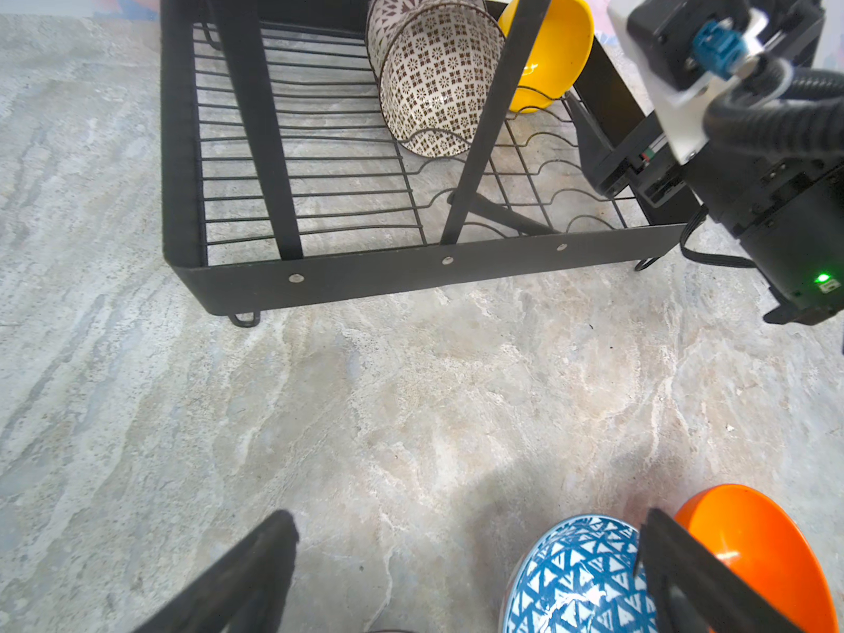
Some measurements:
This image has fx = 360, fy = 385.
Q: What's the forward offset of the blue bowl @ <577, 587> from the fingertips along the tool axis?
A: Still 7.1 cm.
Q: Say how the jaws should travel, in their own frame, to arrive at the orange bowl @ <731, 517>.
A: The gripper should go 18.7 cm to the right, 13.8 cm down and 10.2 cm forward.
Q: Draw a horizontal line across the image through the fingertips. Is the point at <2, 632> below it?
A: Yes.
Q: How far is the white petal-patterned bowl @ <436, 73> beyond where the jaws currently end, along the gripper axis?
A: Approximately 33.3 cm.
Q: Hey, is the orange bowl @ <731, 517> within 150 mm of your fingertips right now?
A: No.
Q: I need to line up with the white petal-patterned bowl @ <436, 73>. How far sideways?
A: Around 2.5 cm to the left.
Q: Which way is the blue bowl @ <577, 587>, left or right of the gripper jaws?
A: Right, that's it.
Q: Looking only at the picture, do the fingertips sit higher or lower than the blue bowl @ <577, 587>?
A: The fingertips are higher in the picture.
